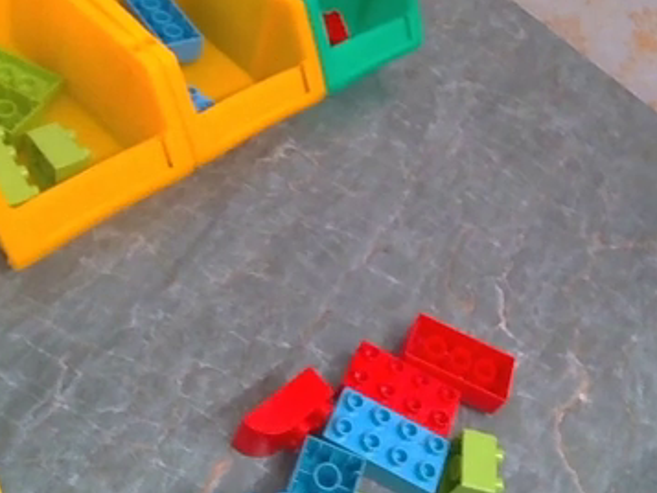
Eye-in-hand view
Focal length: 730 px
- Find how much deeper point (367, 251) is than point (505, 482) in this image. Answer in cm. Use a full sentence.
- How much farther point (367, 251) is than point (505, 482) from the camera: 7.2 centimeters.
- For this photo, is point (624, 171) or point (30, 346) closer to the camera? Use a full sentence.
- Of point (624, 171) and point (30, 346), the lower depth value goes to point (30, 346).
- How far from the camera would you say point (11, 286) is in cm? Tell me briefly.
- The scene depth at point (11, 286) is 39.1 centimeters.
